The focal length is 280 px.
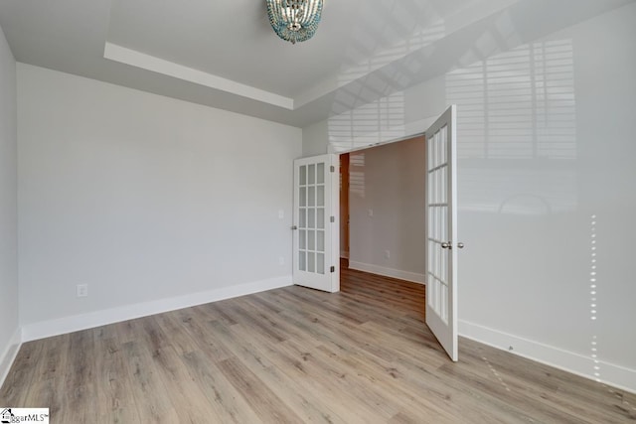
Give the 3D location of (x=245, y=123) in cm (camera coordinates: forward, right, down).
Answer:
(391, -102, -126)

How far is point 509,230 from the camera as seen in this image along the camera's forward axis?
2.33 m

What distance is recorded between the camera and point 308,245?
4.26 m

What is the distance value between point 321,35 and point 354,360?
8.76ft

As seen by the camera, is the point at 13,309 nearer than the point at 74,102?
Yes

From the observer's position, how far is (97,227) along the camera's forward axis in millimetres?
2816

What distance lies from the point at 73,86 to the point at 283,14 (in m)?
2.38

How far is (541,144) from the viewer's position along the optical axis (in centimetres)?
216

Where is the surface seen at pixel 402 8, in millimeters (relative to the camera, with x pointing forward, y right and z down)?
(2016, 622, -1491)

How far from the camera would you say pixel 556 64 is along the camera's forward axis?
209cm

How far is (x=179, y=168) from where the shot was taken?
3336 mm

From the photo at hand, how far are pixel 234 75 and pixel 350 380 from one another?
123 inches

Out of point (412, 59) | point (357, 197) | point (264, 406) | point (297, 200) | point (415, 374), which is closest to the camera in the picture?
point (264, 406)

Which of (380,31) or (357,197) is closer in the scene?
(380,31)

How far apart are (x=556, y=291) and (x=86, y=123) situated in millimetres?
4460

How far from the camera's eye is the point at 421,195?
4469 millimetres

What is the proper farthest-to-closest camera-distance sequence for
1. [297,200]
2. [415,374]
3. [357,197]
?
[357,197] > [297,200] > [415,374]

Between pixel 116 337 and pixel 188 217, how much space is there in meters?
1.40

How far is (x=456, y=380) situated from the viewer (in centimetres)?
189

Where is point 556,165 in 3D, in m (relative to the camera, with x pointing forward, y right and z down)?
(2.09, 1.81, -0.35)

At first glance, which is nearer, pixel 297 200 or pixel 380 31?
pixel 380 31

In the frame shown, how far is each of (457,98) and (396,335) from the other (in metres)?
2.31

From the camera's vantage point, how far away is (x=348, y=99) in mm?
3369
